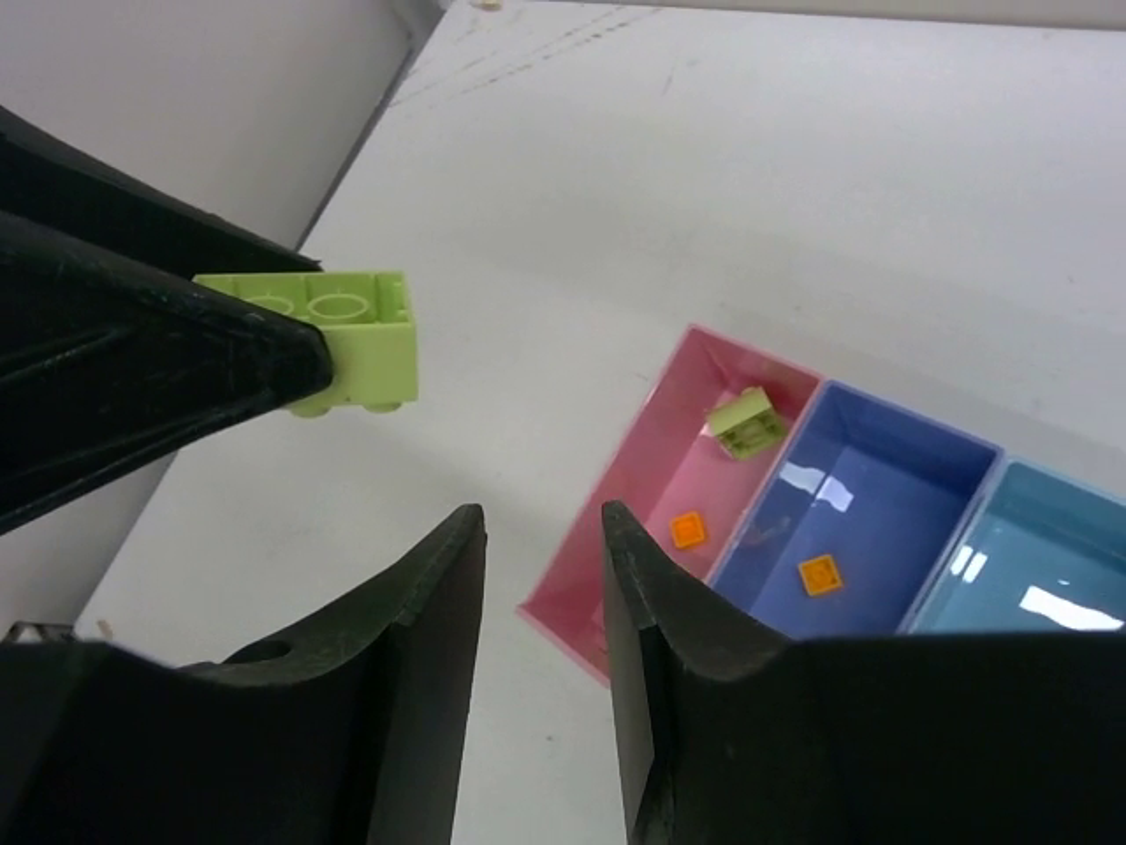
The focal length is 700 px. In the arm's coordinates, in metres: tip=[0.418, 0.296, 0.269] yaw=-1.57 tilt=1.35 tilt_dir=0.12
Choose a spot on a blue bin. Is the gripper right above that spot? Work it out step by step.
Blue bin: at (873, 488)
Where the gripper would land: (774, 651)
Offset right in the picture ≈ 0.059 m
Offset up in the picture ≈ 0.072 m
Picture right, in the arm's axes = (cos(yaw), sin(yaw)) = (cos(-1.57), sin(-1.57)) = (0.001, -1.000)
Picture up, in the arm's axes = (-sin(yaw), cos(yaw)) = (1.000, 0.001)
Move = offset right × picture right + offset up × picture up = 0.059 × (0.001, -1.000) + 0.072 × (1.000, 0.001) = (0.072, -0.059) m
Target = tip + move = (0.418, 0.296) + (0.072, -0.059) = (0.490, 0.237) m
Length of the move = √(0.072² + (-0.059)²) = 0.093 m
Lined up (within 0.02 m)? 0.093 ≥ 0.02, so no
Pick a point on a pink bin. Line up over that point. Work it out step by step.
Pink bin: at (671, 467)
Where the gripper would land: (774, 651)
Offset right in the picture ≈ -0.041 m
Offset up in the picture ≈ 0.100 m
Picture right, in the arm's axes = (cos(yaw), sin(yaw)) = (cos(-1.57), sin(-1.57)) = (0.001, -1.000)
Picture up, in the arm's axes = (-sin(yaw), cos(yaw)) = (1.000, 0.001)
Move = offset right × picture right + offset up × picture up = -0.041 × (0.001, -1.000) + 0.100 × (1.000, 0.001) = (0.100, 0.041) m
Target = tip + move = (0.418, 0.296) + (0.100, 0.041) = (0.518, 0.337) m
Length of the move = √(0.100² + 0.041²) = 0.108 m
Lined up before the move (within 0.02 m)? 0.108 ≥ 0.02, so no
